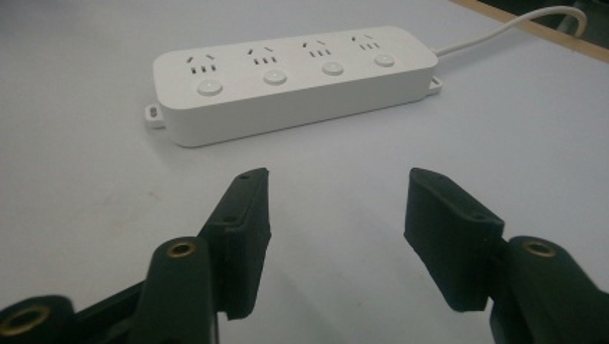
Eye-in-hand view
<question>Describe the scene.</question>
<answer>A white power strip with four outlets and four round buttons lies on a pale, flat surface, its cord running off to the right. The dark jaws of a gripper reach in from the bottom of the view, with nothing between them.</answer>
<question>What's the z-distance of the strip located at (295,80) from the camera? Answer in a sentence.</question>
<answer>The camera depth at the strip located at (295,80) is 20.4 centimeters.</answer>
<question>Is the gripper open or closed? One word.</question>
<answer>Open</answer>
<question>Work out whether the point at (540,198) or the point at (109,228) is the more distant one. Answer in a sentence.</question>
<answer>Checking the point at (540,198) against the point at (109,228), the farther from the camera turns out to be the point at (540,198).</answer>
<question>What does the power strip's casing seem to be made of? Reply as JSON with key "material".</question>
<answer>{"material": "plastic"}</answer>
